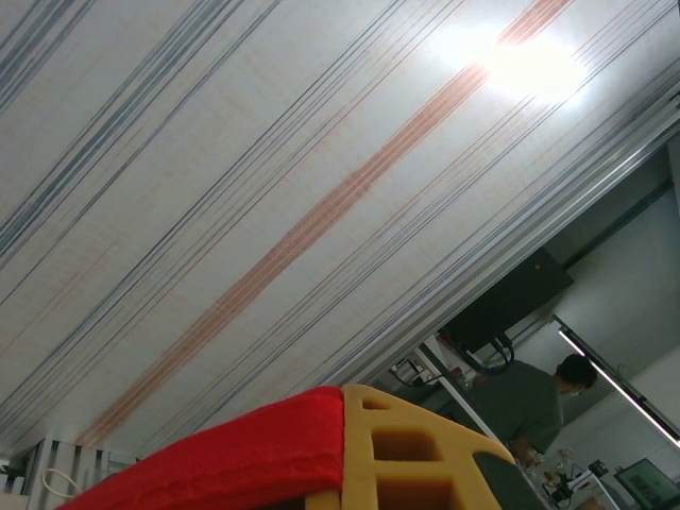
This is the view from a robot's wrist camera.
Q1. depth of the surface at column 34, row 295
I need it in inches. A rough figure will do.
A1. about 17 in

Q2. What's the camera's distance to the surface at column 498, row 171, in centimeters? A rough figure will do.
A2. about 54 cm

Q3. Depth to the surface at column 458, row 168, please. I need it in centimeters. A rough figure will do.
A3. about 52 cm

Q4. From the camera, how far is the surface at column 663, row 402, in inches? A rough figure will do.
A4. about 126 in

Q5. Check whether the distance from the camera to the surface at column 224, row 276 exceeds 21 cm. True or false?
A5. true

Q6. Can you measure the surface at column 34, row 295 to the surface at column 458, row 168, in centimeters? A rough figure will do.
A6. about 50 cm

